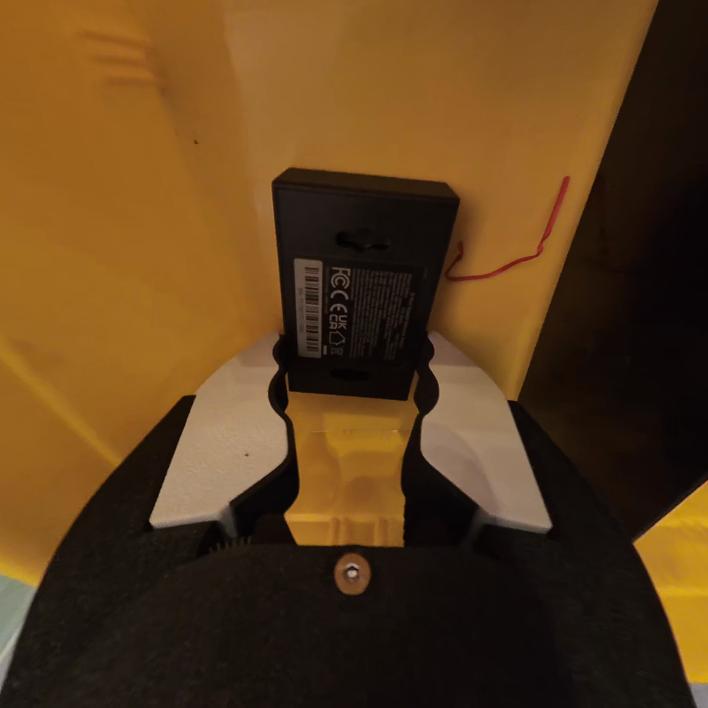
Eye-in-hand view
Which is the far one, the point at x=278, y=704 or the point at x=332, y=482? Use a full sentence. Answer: Of the point at x=278, y=704 and the point at x=332, y=482, the one with the larger depth is the point at x=332, y=482.
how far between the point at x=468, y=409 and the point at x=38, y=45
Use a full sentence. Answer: distance from the point at x=468, y=409 to the point at x=38, y=45 is roughly 4.9 in
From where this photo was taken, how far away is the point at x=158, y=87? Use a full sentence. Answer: The point at x=158, y=87 sits 3.6 in from the camera.
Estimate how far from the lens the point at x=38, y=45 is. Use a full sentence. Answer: The point at x=38, y=45 lies at roughly 2.5 in from the camera.
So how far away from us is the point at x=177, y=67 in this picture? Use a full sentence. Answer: From the lens, the point at x=177, y=67 is about 3.5 in away.
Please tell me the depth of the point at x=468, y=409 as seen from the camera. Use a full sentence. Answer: The distance from the camera to the point at x=468, y=409 is 3.4 in.
